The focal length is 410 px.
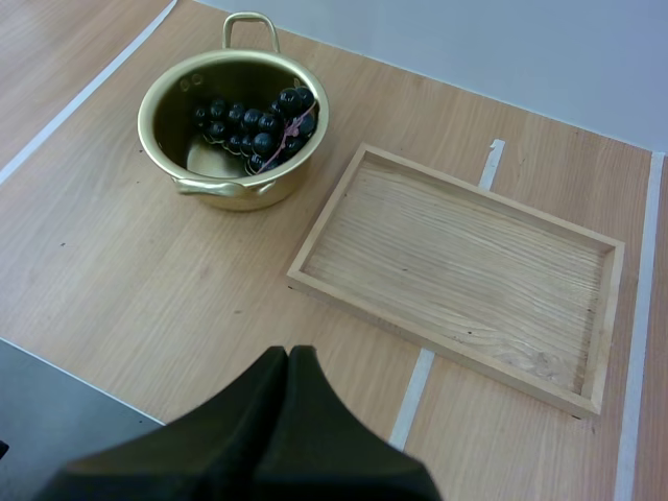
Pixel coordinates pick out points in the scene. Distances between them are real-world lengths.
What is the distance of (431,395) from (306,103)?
269 millimetres

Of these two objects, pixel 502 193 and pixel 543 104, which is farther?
pixel 543 104

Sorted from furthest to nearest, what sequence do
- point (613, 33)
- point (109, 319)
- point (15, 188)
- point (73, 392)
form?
point (15, 188) → point (613, 33) → point (109, 319) → point (73, 392)

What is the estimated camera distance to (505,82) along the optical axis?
0.448 meters

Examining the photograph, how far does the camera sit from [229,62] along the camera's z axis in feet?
1.291

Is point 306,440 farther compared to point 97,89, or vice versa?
point 97,89

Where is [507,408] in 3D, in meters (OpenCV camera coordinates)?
(0.133, 0.122, 0.317)

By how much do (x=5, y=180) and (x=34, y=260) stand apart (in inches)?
4.14

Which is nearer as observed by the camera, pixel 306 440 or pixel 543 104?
pixel 306 440

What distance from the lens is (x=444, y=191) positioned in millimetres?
395

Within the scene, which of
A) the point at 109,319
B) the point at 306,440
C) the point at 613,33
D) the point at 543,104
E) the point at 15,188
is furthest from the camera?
the point at 543,104

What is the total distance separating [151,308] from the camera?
0.345 m

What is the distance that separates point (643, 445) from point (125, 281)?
442 millimetres

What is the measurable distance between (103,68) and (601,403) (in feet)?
1.981

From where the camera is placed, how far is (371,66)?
48.5 centimetres

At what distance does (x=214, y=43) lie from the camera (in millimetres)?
497

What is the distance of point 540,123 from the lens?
1.482 ft

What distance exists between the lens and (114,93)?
0.456 m

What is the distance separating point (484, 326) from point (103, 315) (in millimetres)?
322

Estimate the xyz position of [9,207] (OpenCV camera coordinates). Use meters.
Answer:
(-0.316, -0.045, 0.385)

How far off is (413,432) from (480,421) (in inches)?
2.10

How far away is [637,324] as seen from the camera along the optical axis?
35.1 cm

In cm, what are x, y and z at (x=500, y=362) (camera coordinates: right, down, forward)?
(12.6, 8.4, 31.3)
